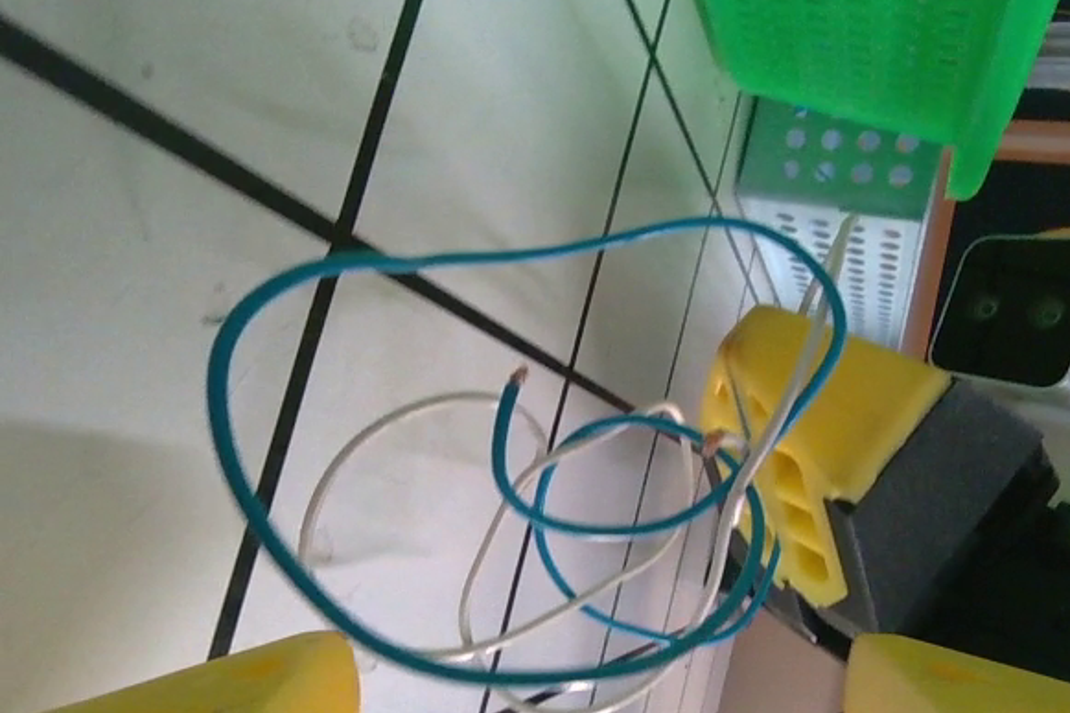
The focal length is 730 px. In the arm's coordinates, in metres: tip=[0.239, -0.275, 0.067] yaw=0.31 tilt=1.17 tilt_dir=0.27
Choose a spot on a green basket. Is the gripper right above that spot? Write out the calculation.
Green basket: at (914, 45)
Going straight down, the gripper lands at: (261, 551)
Gap right in the picture ~ 0.183 m
Gap up in the picture ~ 0.066 m
Picture right, in the arm's axes = (cos(yaw), sin(yaw)) = (cos(0.31), sin(0.31)) = (0.952, 0.305)
Picture up, in the arm's axes = (-sin(yaw), cos(yaw)) = (-0.305, 0.952)
Move = gap right * picture right + gap up * picture up = 0.183 * (0.952, 0.305) + 0.066 * (-0.305, 0.952) = (0.154, 0.119) m
New position = tip + move = (0.239, -0.275) + (0.154, 0.119) = (0.393, -0.156) m
Length of the move = sqrt(0.154**2 + 0.119**2) = 0.195 m
Lined up (within 0.02 m)? 0.195 >= 0.02, so no
